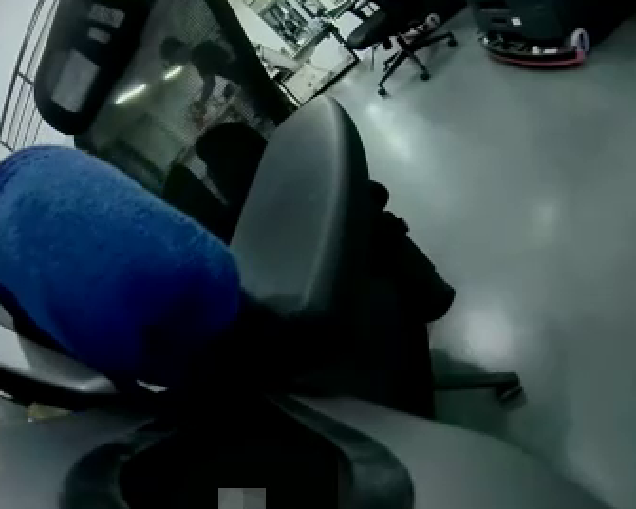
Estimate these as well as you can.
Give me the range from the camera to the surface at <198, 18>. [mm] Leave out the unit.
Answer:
318
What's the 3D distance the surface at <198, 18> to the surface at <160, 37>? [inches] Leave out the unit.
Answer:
3.2
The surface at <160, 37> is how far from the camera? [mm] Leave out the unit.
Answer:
342
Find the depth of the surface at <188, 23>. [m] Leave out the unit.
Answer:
0.325
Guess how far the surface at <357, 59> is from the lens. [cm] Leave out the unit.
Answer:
288.6
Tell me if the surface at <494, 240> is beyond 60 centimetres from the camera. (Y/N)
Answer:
Y.
